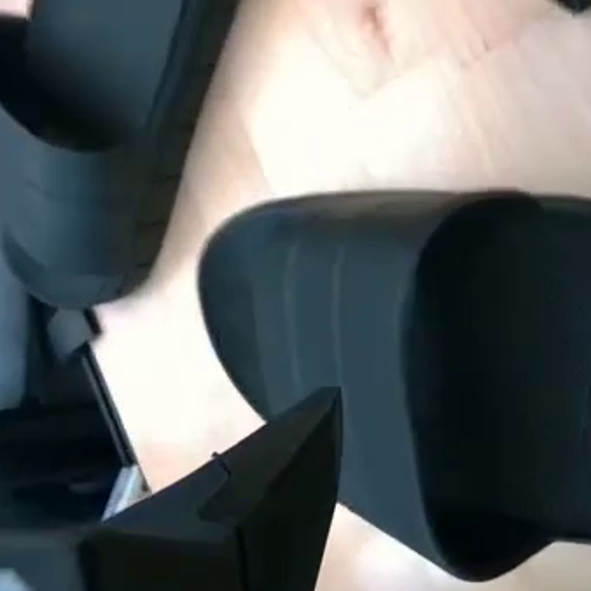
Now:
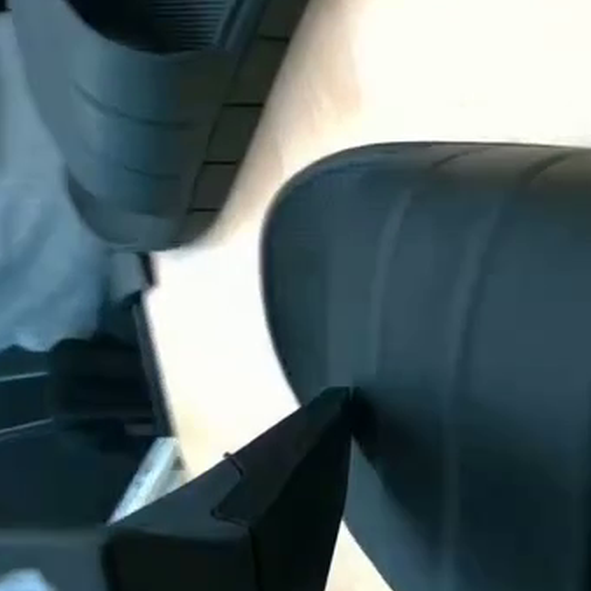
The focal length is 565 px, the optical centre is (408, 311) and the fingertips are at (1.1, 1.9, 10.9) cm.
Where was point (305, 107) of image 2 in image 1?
[214, 173]
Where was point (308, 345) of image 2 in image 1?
[253, 366]
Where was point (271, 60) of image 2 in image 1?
[184, 140]
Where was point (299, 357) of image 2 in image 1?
[249, 376]
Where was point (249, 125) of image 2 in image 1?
[170, 191]
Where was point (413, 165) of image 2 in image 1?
[299, 218]
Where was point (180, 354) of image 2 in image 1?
[135, 393]
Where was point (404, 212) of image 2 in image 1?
[297, 256]
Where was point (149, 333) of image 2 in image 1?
[102, 379]
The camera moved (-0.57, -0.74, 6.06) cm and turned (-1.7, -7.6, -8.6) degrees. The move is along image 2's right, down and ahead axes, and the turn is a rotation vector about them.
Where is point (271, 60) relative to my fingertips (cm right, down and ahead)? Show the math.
In image 1: (184, 140)
Lens distortion: small
Corrected for the turn = (184, 140) rotated by (1.7, 7.6, 8.6) degrees = (293, 103)
Disparity in y = 103 − 60 = 43 px
Pixels from centre = 103 − 311 = -208 px
Depth = (focal length × move down − pixels from centre × move ahead) ÷ disparity = (565 × (-0.74) − (-208) × 6.06) ÷ 43 = (-418.1 − (-1260.48)) ÷ 43 = 842.38 ÷ 43 = 19.6 cm
Right of the camera = (x − centre x) × depth ÷ focal length = (271 − 408) × 19.6 ÷ 565 = -4.8 cm
Down from the camera = (y − centre y) × depth ÷ focal length = (60 − 311) × 19.6 ÷ 565 = -8.7 cm
Offset = (right, down, depth) − fingertips = (-4.8, -8.7, 19.6) − (1.1, 1.9, 10.9) = (-5.9, -10.6, 8.7) cm
Between the fingers? no
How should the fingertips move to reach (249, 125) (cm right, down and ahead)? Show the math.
In image 1: (170, 191)
Lens distortion: small
Corrected for the turn = (170, 191) rotated by (1.7, 7.6, 8.6) degrees = (273, 151)
Disparity in y = 151 − 125 = 26 px
Pixels from centre = 151 − 311 = -160 px
Depth = (focal length × move down − pixels from centre × move ahead) ÷ disparity = (565 × (-0.74) − (-160) × 6.06) ÷ 26 = (-418.1 − (-969.6)) ÷ 26 = 551.5 ÷ 26 = 21.2 cm
Right of the camera = (x − centre x) × depth ÷ focal length = (249 − 408) × 21.2 ÷ 565 = -6.0 cm
Down from the camera = (y − centre y) × depth ÷ focal length = (125 − 311) × 21.2 ÷ 565 = -7.0 cm
Offset = (right, down, depth) − fingertips = (-6.0, -7.0, 21.2) − (1.1, 1.9, 10.9) = (-7.1, -8.9, 10.3) cm
Between the fingers? no
